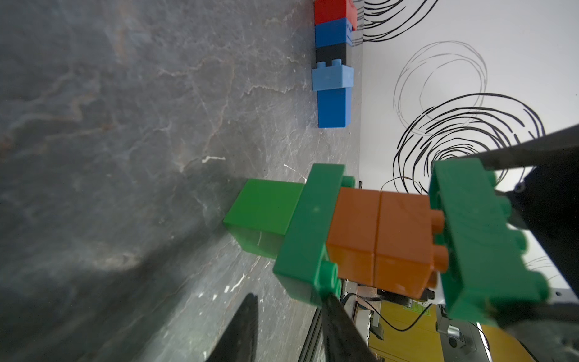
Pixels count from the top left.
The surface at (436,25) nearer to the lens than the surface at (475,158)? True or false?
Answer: false
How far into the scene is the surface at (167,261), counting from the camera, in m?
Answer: ~0.085 metres
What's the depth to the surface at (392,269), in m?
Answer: ~0.083 metres
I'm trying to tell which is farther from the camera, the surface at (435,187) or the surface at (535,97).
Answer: the surface at (535,97)
